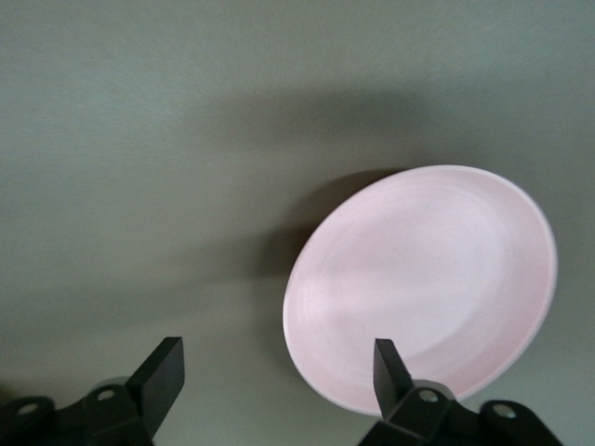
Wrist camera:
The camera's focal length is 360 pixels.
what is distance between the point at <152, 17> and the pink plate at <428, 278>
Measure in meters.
0.25
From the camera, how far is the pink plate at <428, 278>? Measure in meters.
0.28
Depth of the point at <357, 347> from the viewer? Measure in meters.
0.28
